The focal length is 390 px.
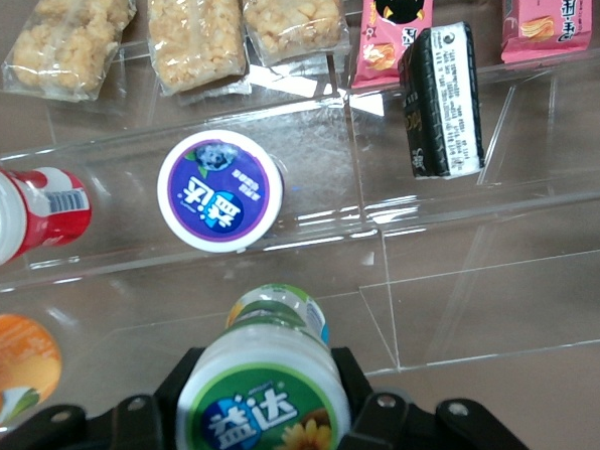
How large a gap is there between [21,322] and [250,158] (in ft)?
0.47

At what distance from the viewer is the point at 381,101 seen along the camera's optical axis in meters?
0.33

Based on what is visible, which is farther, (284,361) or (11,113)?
(11,113)

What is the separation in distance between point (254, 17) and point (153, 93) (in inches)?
4.32

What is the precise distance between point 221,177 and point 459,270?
0.840 ft

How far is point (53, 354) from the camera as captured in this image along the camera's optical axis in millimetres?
193

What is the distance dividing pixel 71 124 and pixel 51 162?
39mm

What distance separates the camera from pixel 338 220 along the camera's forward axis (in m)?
0.34

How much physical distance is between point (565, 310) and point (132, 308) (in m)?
0.39

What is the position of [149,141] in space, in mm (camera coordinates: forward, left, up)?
(335, 130, 72)

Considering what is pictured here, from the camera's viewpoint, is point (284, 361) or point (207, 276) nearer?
point (284, 361)

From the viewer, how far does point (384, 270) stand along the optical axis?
34.5cm

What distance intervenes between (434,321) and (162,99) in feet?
1.01

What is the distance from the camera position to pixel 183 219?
171mm

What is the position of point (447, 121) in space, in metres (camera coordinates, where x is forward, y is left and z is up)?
(0.193, -0.073, 0.052)

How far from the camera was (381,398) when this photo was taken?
10.4cm

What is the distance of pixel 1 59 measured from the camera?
1.089ft

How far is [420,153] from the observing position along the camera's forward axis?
0.22 meters

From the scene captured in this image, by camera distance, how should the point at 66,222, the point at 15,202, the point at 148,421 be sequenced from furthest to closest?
the point at 66,222
the point at 15,202
the point at 148,421

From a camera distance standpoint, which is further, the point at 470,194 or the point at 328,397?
the point at 470,194

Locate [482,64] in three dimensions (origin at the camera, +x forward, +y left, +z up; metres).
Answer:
(0.324, -0.153, 0.134)

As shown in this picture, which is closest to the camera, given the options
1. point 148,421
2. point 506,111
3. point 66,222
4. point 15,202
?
point 148,421

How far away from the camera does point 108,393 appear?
1.178 ft
